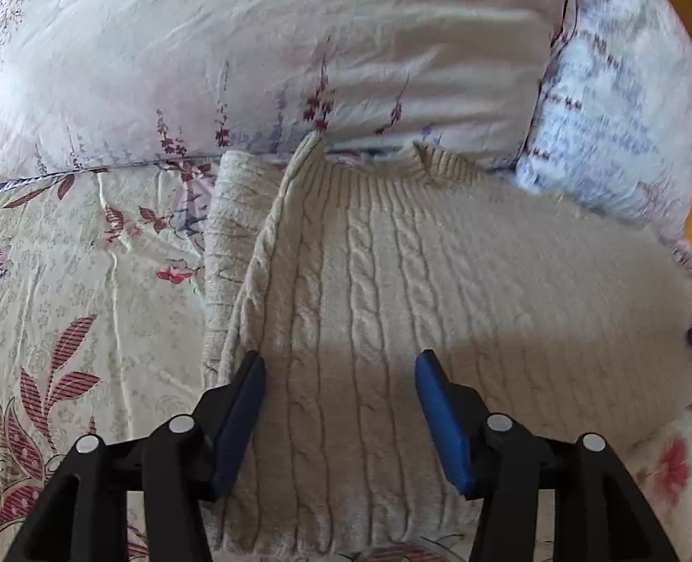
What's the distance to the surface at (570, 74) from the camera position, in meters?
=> 0.237 m
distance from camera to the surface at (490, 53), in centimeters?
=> 20.2 cm
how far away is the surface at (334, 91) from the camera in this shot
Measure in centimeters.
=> 19.3 cm
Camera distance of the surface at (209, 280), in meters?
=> 0.149 m
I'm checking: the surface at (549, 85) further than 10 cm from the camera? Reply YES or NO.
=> YES
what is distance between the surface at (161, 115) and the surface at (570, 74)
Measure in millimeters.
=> 365 mm
